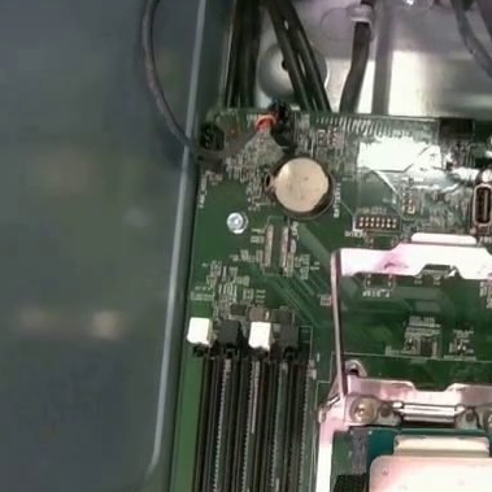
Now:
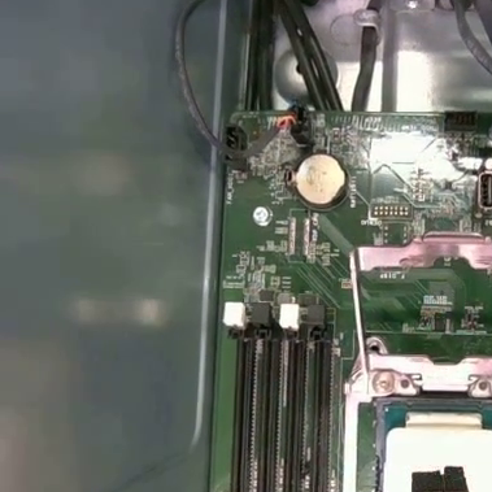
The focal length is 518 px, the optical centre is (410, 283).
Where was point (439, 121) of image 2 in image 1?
[433, 127]
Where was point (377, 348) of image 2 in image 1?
[356, 371]
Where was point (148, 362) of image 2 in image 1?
[96, 385]
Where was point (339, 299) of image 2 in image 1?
[317, 316]
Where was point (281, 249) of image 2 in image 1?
[255, 260]
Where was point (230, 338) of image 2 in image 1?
[195, 356]
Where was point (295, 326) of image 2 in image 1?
[266, 346]
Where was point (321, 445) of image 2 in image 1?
[291, 477]
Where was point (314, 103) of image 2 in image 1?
[300, 102]
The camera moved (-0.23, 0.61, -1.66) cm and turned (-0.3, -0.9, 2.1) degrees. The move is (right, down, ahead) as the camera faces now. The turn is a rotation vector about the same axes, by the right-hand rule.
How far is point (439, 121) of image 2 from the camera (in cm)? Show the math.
Same point in image 1: (433, 127)
Lens distortion: small
With the camera's turn undone = (433, 127) rotated by (0.3, 0.9, -2.1) degrees = (435, 123)
Disparity in x = 435 - 439 = -4 px, too small to triangulate
Depth by eye ≈ 20.9 cm
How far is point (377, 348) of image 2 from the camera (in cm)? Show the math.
Same point in image 1: (356, 371)
Lens distortion: small
With the camera's turn undone = (356, 371) rotated by (0.3, 0.9, -2.1) degrees = (367, 370)
Disparity in y = 370 - 348 = 22 px
Pixels from centre = 370 - 283 = 87 px
Depth = (focal length × move down - pixels from centre × move ahead) / disparity = (518 × 0.61 - 87 × (-1.66)) / 22 = (315.98 - (-144.42)) / 22 = 460.4 / 22 = 20.9 cm
